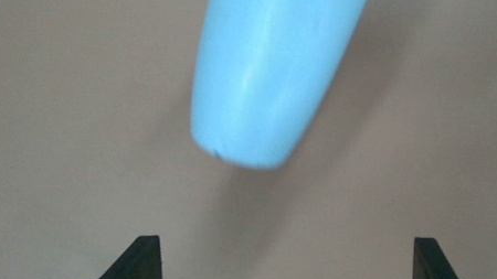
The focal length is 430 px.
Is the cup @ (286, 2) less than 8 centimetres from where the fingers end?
no
